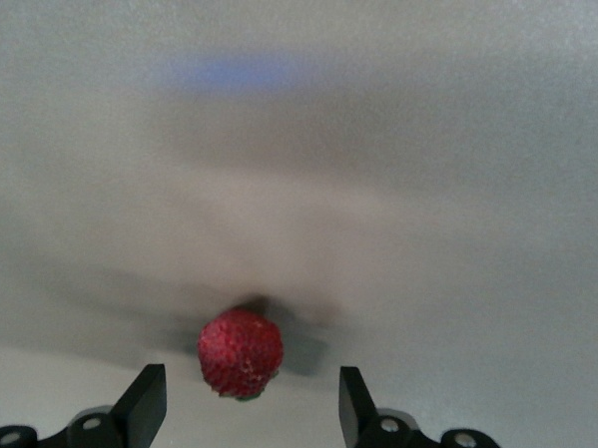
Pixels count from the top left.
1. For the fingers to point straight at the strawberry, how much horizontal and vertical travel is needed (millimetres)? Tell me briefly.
Move 3 millimeters left and 29 millimeters up.
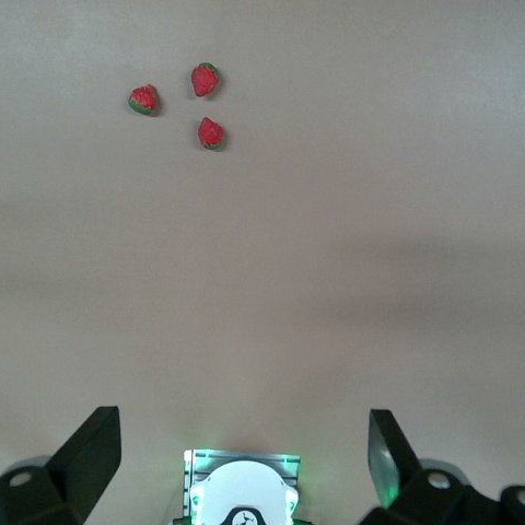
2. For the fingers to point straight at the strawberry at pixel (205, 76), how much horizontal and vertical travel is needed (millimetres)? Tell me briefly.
Move 72 millimeters left and 243 millimeters up.
